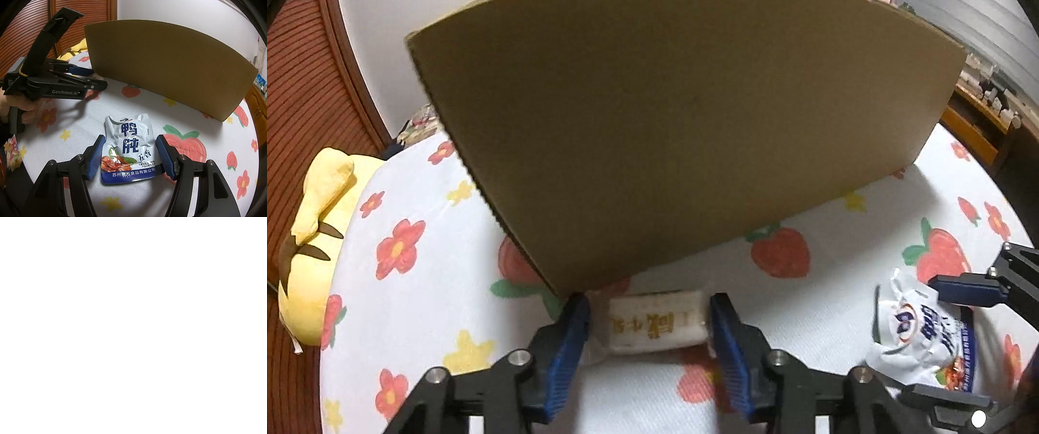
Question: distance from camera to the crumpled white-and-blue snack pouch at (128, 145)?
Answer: 10.3 centimetres

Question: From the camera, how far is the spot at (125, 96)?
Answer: 17.6 centimetres

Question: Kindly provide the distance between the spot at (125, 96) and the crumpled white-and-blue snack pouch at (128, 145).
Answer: 9.5 centimetres

